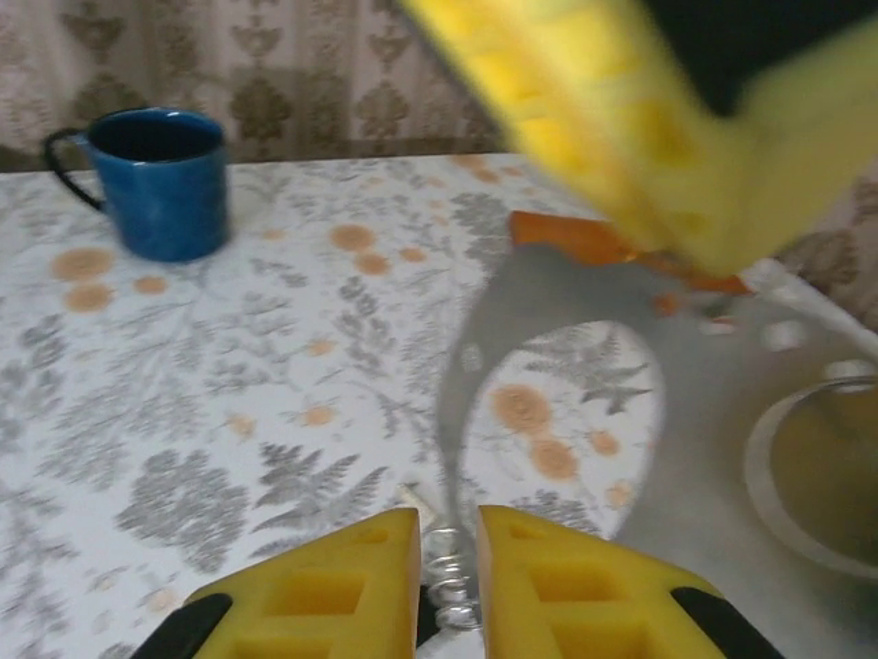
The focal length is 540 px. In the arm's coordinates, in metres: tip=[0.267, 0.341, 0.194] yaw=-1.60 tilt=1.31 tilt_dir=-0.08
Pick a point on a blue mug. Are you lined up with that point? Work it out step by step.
Blue mug: pixel (159, 177)
Spot straight below the gripper: (449, 533)
Gap right in the picture ≈ -0.170 m
Gap up in the picture ≈ 0.287 m
Picture right, in the arm's axes = (cos(yaw), sin(yaw)) = (cos(-1.60), sin(-1.60)) = (-0.029, -1.000)
Picture up, in the arm's axes = (-sin(yaw), cos(yaw)) = (1.000, -0.029)
Move = gap right * picture right + gap up * picture up = -0.170 * (-0.029, -1.000) + 0.287 * (1.000, -0.029) = (0.292, 0.162) m
Goal = tip + move = (0.267, 0.341) + (0.292, 0.162) = (0.559, 0.503) m
Distance to move = sqrt(0.292^2 + 0.162^2) = 0.334 m
Lined up (within 0.02 m)? 0.334 >= 0.02, so no
